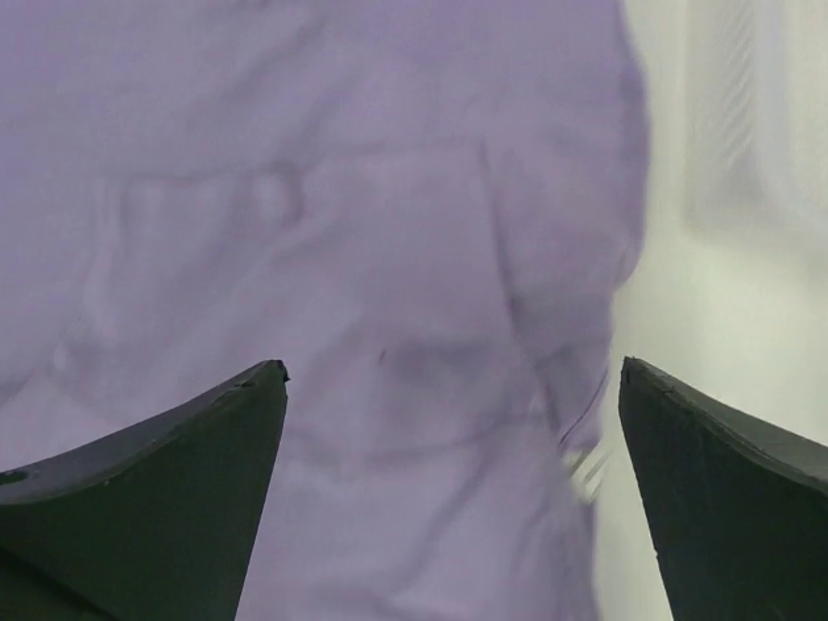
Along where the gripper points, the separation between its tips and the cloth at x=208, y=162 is 15 cm.
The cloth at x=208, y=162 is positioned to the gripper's left.
